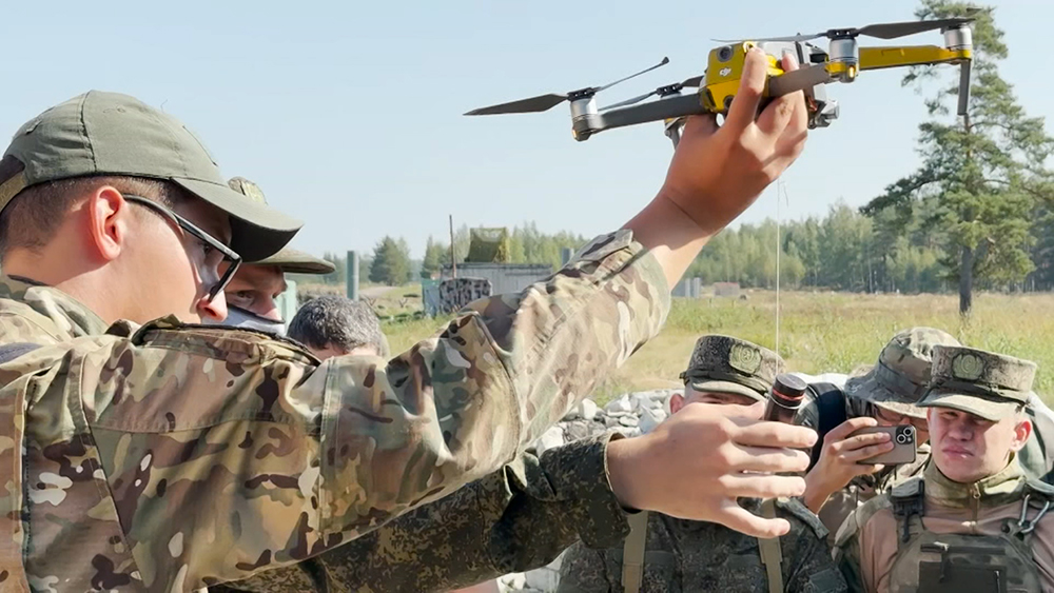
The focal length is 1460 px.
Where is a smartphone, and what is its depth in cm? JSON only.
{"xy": [898, 445], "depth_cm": 244.1}
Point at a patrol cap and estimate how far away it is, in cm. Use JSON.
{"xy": [979, 382], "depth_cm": 244.3}
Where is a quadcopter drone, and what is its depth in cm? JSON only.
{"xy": [777, 77], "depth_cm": 124.4}
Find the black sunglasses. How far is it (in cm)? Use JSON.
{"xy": [199, 237], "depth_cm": 142.6}
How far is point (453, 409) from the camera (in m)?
1.211
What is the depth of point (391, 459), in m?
1.200
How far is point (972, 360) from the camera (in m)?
2.477
